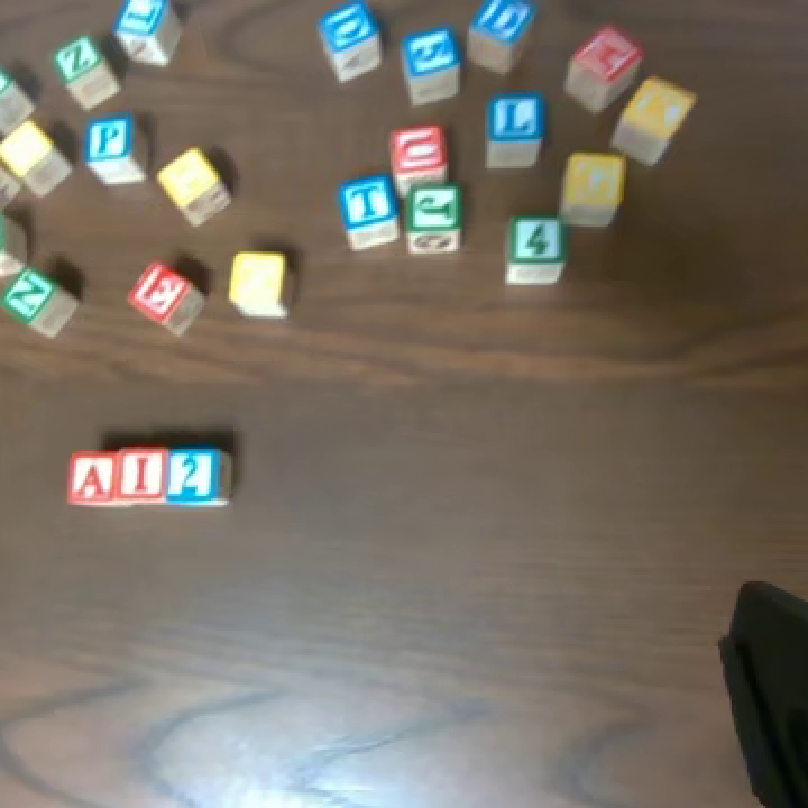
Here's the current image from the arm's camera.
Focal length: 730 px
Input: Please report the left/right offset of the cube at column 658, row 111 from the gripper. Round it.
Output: That's 19 cm right.
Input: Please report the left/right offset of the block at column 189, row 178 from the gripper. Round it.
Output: That's 9 cm left.
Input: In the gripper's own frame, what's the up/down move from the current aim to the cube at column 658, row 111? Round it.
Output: Go 5 cm up.
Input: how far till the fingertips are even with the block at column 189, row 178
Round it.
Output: 40 cm along the approach axis.
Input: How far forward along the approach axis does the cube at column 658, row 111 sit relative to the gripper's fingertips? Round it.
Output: Looks like 38 cm.
